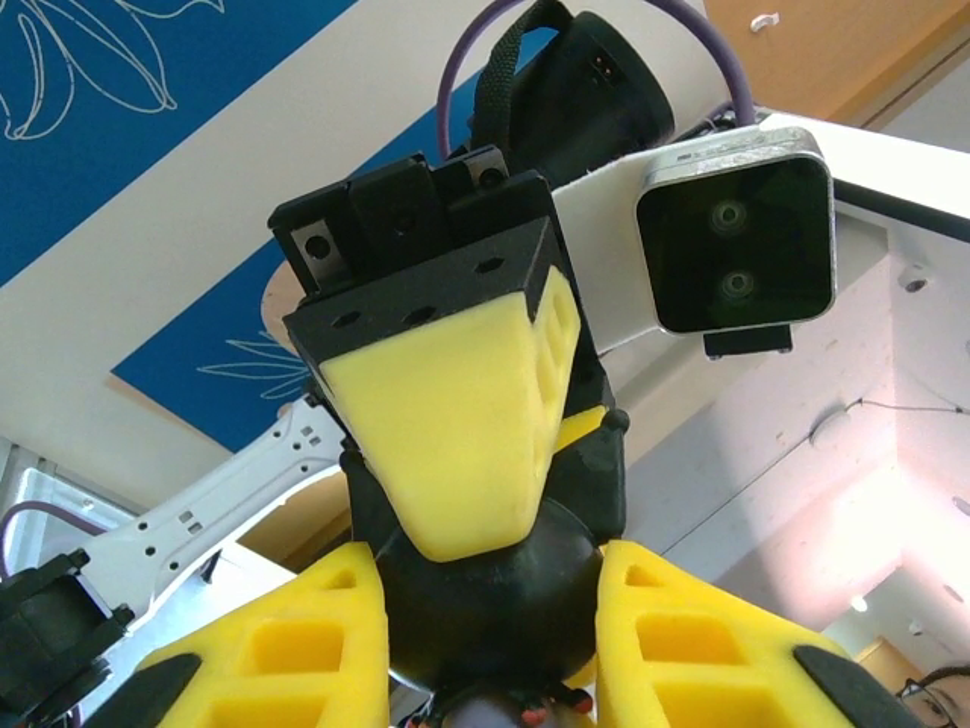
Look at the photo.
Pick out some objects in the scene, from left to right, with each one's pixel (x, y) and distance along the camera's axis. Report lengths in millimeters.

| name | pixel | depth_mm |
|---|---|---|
| blue leaf-patterned panel | [94, 93] | 516 |
| blue leaf-patterned panel | [215, 366] | 688 |
| silver depth camera | [735, 228] | 143 |

